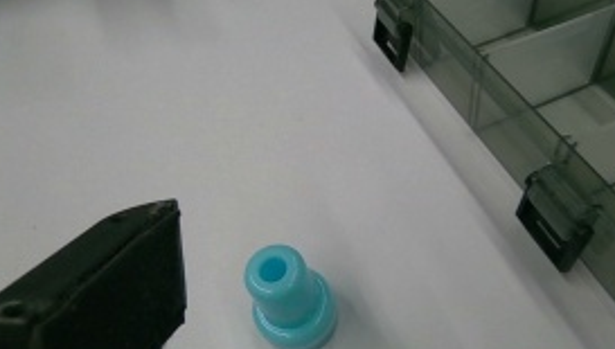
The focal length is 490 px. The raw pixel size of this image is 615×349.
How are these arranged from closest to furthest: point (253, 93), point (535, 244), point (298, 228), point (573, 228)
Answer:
point (573, 228), point (535, 244), point (298, 228), point (253, 93)

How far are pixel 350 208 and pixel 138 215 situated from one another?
0.117 meters

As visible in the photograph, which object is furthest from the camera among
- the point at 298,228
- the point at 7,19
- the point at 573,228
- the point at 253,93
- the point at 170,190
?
the point at 7,19

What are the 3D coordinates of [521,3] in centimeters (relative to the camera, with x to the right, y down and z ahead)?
(10.2, -8.2, 22.3)

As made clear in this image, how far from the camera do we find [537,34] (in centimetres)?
17.2

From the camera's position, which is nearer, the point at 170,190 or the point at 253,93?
the point at 170,190

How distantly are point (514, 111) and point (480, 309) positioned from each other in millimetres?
68

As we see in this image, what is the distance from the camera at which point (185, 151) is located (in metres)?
0.229

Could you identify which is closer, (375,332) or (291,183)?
(375,332)

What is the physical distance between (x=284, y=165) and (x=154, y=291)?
135 millimetres

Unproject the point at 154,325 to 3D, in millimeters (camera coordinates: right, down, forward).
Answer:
(-24, 24, 80)

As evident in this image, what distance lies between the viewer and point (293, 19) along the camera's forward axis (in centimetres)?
27.8

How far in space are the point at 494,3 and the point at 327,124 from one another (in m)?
0.096

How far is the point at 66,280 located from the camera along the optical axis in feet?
0.217

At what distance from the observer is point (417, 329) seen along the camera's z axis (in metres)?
0.157

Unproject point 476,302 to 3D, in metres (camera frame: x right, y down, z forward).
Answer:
(0.057, 0.043, 0.158)

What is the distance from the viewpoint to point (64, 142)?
0.248 metres

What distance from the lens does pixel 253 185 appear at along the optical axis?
209 millimetres

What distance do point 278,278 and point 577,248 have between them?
3.69 inches

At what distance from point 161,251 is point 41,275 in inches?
0.70

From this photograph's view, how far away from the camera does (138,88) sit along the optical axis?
26.4 centimetres

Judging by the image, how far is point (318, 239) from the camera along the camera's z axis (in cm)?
18.6
